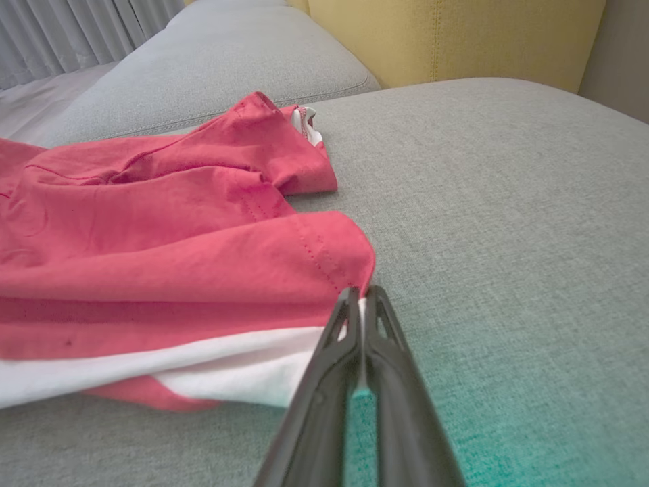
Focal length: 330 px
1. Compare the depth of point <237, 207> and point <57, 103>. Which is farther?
Point <57, 103>.
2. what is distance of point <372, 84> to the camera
553 mm.
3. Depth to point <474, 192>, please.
186 mm.
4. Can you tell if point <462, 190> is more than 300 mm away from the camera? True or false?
False.
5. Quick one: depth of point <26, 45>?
2962 mm.
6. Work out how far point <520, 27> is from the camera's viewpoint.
459 mm.
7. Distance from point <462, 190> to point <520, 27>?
432 mm.
